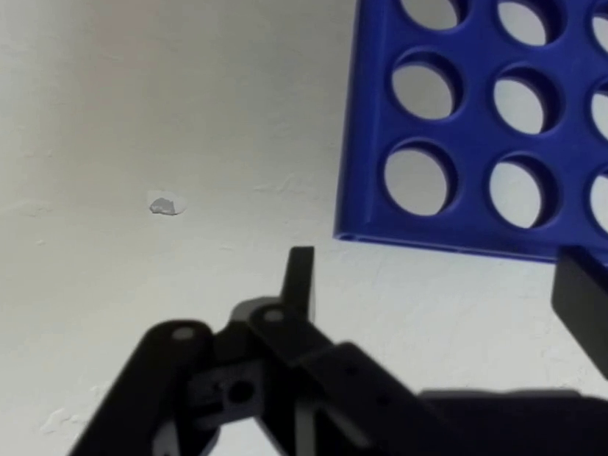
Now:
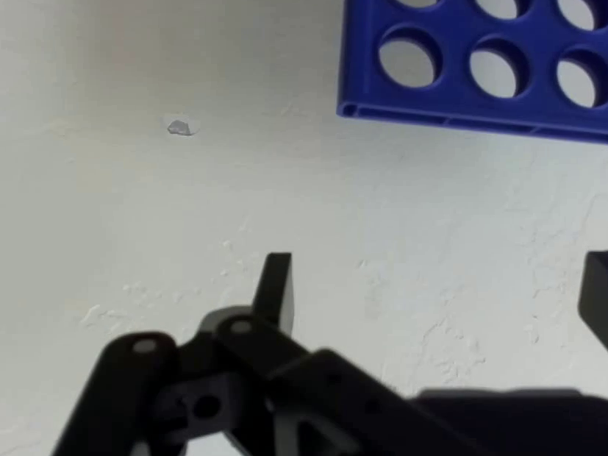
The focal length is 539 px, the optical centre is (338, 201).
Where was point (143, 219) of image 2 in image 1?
[116, 309]
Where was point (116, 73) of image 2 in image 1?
[96, 146]
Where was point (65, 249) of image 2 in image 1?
[25, 343]
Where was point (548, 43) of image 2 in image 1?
[580, 161]
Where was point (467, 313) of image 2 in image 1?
hidden
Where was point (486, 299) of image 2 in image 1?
hidden
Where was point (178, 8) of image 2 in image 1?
[168, 74]
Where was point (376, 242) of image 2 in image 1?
[374, 336]
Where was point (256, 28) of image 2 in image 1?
[253, 97]
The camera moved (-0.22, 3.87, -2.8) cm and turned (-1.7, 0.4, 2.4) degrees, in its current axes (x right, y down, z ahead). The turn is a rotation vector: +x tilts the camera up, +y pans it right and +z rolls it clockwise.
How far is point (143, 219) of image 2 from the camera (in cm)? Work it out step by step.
Same point in image 1: (116, 309)
Lens distortion: small
With the camera's turn undone = (116, 309) rotated by (1.7, -0.4, -2.4) degrees = (117, 302)
Shift in y = 302 - 219 = 83 px
Pixels from centre = 302 - 201 = 101 px
Depth = (focal length * move down - pixels from centre * move ahead) / shift = (539 * 3.87 - 101 * (-2.8)) / 83 = (2085.93 - (-282.8)) / 83 = 2368.73 / 83 = 28.5 cm
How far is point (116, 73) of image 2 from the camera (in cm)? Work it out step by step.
Same point in image 1: (96, 146)
Lens distortion: small
With the camera's turn undone = (96, 146) rotated by (1.7, -0.4, -2.4) degrees = (88, 140)
Shift in y = 140 - 73 = 67 px
Pixels from centre = 140 - 201 = -61 px
Depth = (focal length * move down - pixels from centre * move ahead) / shift = (539 * 3.87 - (-61) * (-2.8)) / 67 = (2085.93 - 170.8) / 67 = 1915.13 / 67 = 28.6 cm
